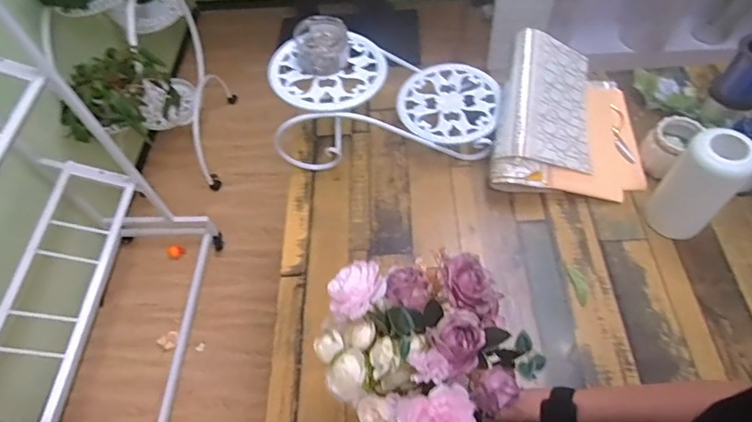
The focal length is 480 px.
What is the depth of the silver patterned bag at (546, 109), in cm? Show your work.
Edges: (534, 28), (534, 190)
True size ≈ 31.2 cm
Apparent size = 190 - 28 = 162 px
Distance from the camera = focal length · true size / apparent size = 480 · 31.2 / 162 = 92.4 cm
